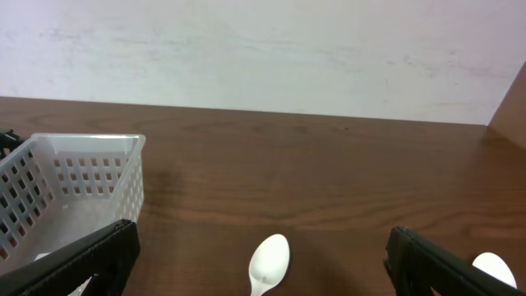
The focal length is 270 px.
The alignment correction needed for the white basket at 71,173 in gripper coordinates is 9.6 in left and 4.0 in down.
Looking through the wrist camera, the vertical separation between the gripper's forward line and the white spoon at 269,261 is 6.3 in down.
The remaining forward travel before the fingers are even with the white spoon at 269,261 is 5.4 in.
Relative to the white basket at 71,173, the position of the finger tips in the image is lower.
